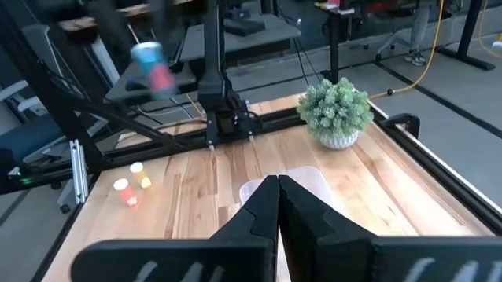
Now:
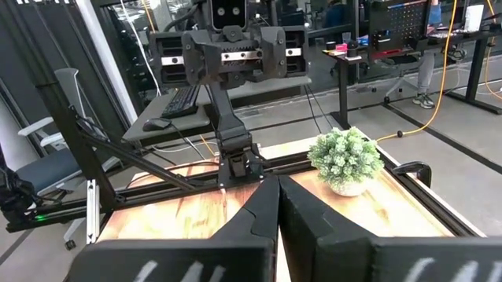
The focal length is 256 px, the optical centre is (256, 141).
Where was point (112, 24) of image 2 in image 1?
out of view
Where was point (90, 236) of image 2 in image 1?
[79, 195]
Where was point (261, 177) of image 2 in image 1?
[250, 133]
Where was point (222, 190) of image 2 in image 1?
[210, 147]
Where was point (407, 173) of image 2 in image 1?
[396, 125]
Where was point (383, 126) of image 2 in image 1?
[374, 84]
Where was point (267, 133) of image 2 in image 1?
[256, 94]
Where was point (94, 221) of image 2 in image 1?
[82, 181]
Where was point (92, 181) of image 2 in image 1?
[75, 141]
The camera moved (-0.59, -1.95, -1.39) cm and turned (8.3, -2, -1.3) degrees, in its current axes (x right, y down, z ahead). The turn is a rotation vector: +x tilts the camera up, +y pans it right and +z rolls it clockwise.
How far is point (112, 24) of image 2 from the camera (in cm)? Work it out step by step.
Same point in image 1: out of view, so can't triangulate
Estimated depth ~ 321.0 cm
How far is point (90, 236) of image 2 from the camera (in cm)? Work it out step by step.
Same point in image 1: (79, 195)
Lens distortion: small
Without the rotation = (79, 195) rotated by (-8.3, 2, 1.3) degrees = (83, 229)
Shift in x = 83 - 90 = -7 px, too small to triangulate
Estimated depth ~ 59.4 cm
